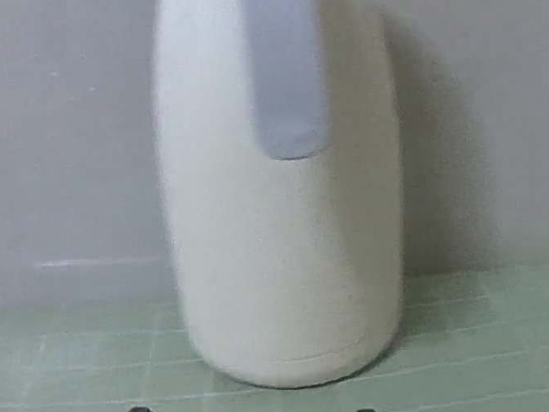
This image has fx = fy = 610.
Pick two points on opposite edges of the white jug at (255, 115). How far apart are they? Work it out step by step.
True span ≈ 11.9 cm
Edges: (155, 125), (393, 102)
Apparent span = sqrt((393 - 155)^2 + (125 - 102)^2) = 239 px
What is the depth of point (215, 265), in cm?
30.3
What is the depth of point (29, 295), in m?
0.46
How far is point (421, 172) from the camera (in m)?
0.41
